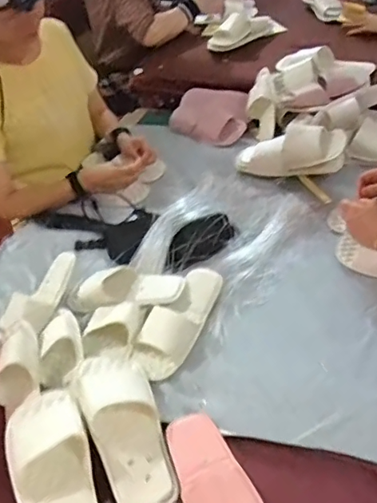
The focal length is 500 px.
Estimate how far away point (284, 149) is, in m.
1.14
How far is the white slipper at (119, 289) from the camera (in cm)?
93.7
